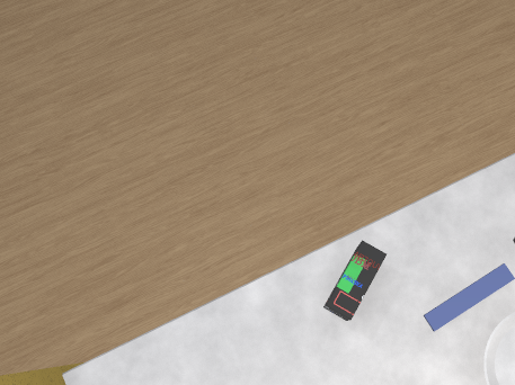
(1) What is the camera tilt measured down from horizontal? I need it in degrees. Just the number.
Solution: 75
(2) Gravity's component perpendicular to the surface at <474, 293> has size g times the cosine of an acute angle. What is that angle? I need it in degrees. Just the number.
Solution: 0
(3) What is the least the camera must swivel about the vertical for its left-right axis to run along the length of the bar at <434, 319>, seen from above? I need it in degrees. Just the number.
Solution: 30
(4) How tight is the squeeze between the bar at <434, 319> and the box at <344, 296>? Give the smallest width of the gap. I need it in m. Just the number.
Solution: 0.086
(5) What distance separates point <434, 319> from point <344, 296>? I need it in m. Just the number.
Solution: 0.139
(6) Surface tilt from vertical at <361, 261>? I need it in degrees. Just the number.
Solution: 90
